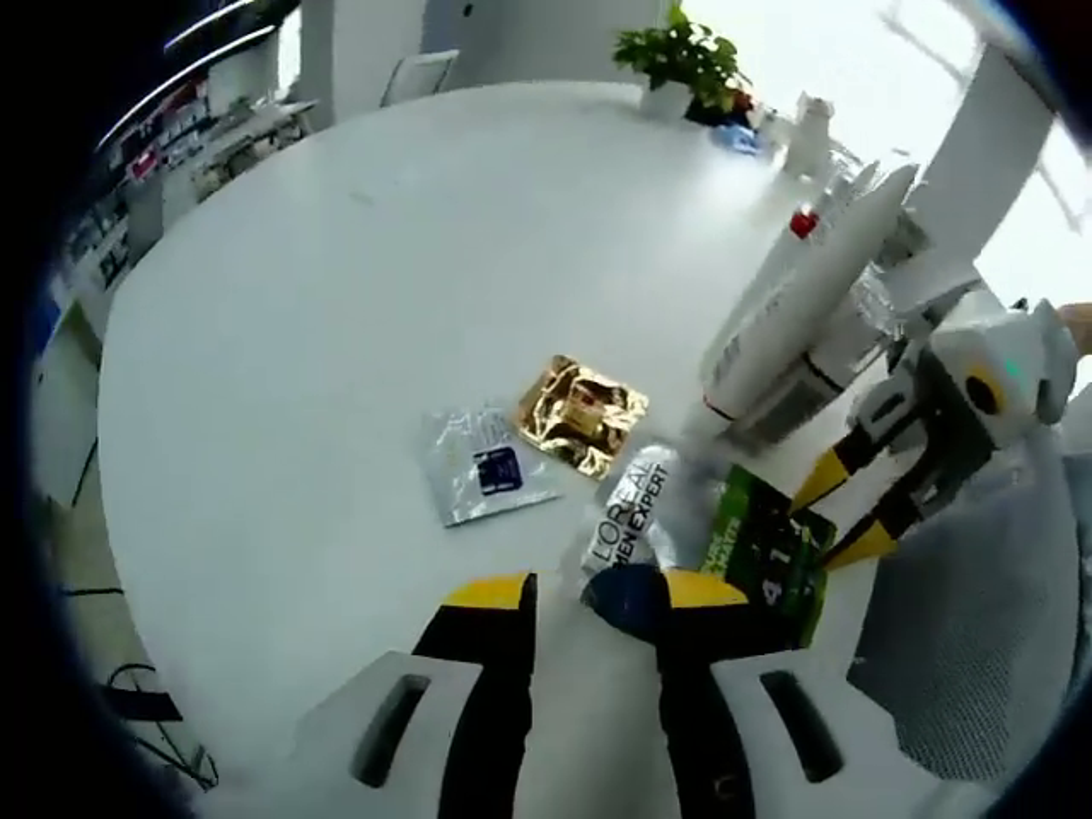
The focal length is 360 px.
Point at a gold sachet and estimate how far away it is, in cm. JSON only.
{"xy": [577, 413], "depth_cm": 20.0}
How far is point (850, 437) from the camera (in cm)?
16.6
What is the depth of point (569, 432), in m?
0.193
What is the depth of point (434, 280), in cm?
23.8
